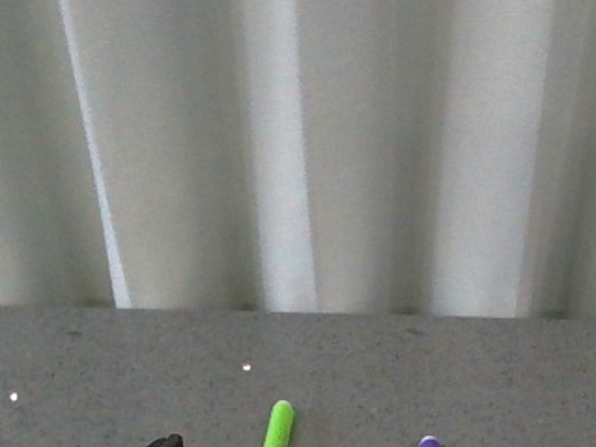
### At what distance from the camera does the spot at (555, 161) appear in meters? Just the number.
0.577

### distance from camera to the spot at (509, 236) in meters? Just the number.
0.595

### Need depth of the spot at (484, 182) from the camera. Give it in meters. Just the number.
0.578

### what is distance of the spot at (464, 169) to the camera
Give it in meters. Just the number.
0.583

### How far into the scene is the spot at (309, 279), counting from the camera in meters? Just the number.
0.634

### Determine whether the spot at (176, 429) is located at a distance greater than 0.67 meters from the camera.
No

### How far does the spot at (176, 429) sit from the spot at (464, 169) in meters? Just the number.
0.290

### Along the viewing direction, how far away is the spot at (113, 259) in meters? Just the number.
0.655

